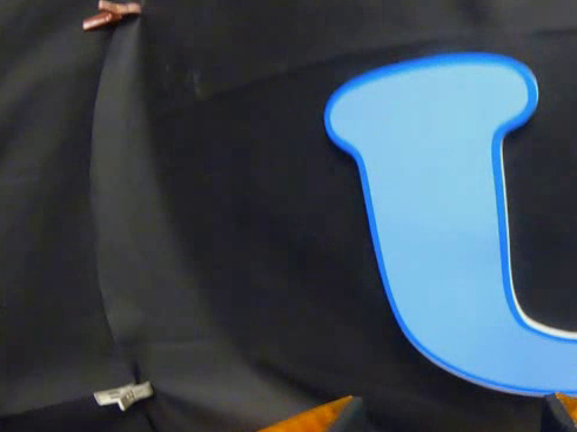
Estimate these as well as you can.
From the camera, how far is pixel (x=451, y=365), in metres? about 0.263 m
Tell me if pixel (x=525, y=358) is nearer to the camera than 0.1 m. no
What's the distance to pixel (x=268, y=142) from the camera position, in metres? about 0.357 m
